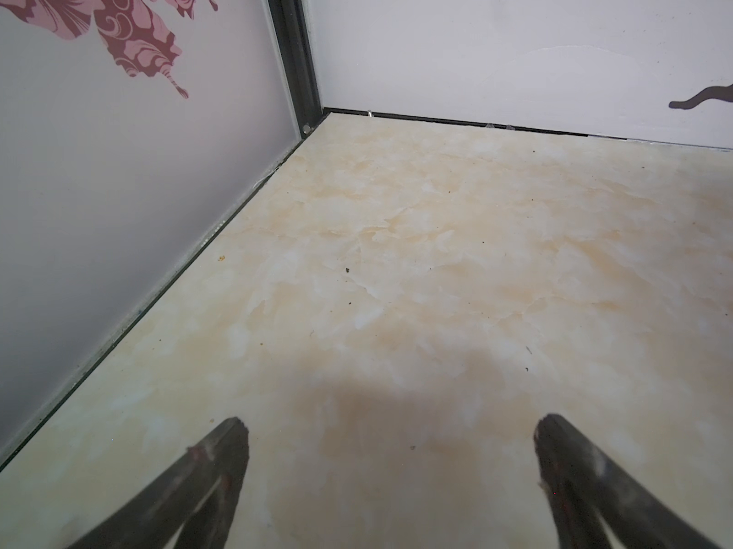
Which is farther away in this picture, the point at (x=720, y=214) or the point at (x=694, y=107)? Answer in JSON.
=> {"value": "point at (x=694, y=107)"}
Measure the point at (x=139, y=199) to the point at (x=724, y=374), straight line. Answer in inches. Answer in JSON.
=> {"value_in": 17.4}
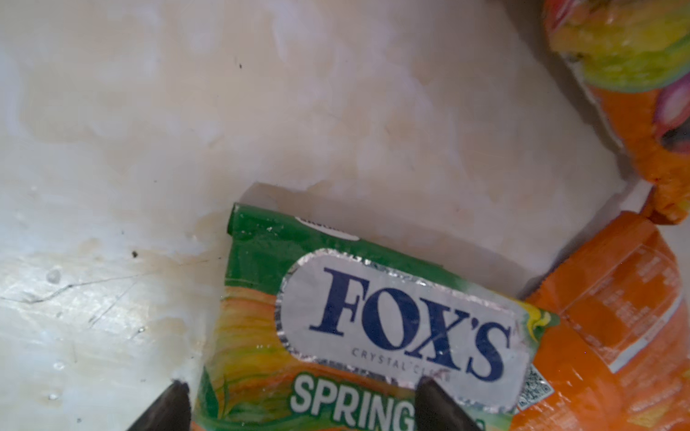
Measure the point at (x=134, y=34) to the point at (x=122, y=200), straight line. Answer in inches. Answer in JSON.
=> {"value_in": 1.9}
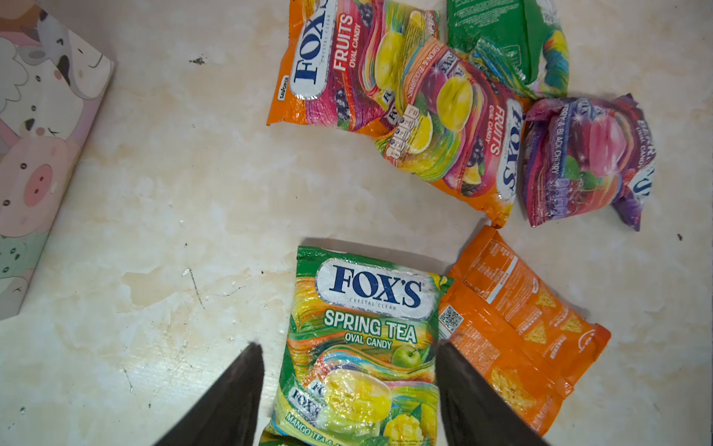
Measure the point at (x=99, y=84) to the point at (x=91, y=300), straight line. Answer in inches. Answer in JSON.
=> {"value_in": 6.6}
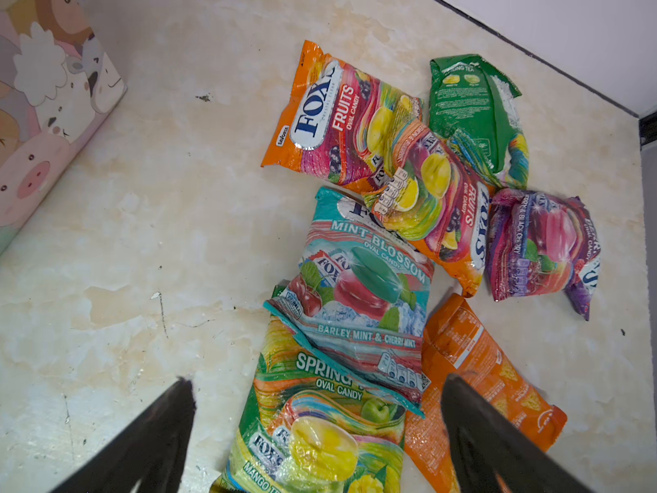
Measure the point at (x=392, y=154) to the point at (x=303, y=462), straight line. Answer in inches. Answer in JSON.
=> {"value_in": 9.4}
